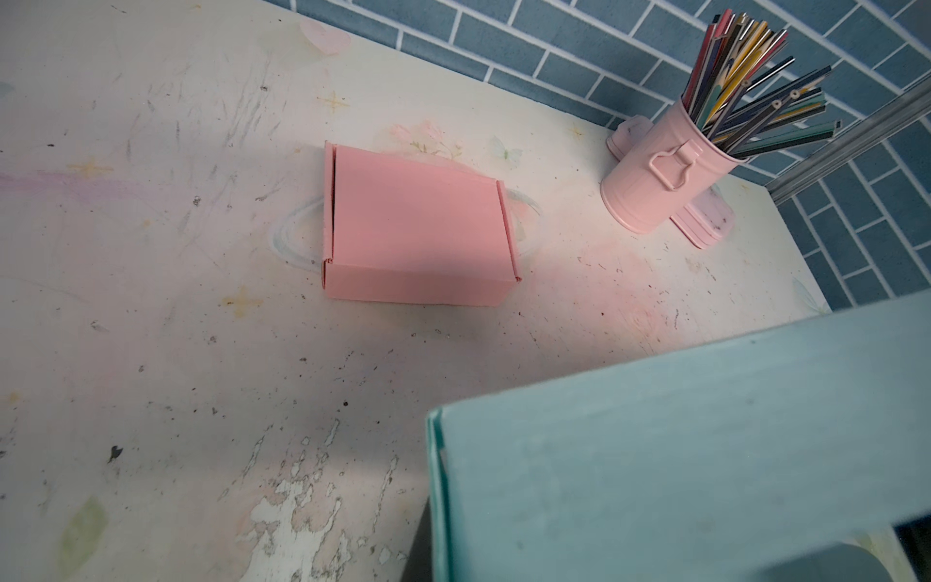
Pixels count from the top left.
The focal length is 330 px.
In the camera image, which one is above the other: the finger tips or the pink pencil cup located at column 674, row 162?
The pink pencil cup located at column 674, row 162
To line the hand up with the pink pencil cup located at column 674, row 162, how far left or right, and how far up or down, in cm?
24.0 cm to the right and 7.0 cm up
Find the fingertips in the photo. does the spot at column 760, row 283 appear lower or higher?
Higher
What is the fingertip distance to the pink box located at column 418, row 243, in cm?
Approximately 18.5 cm
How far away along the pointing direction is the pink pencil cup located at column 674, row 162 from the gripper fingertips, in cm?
Approximately 31.5 cm
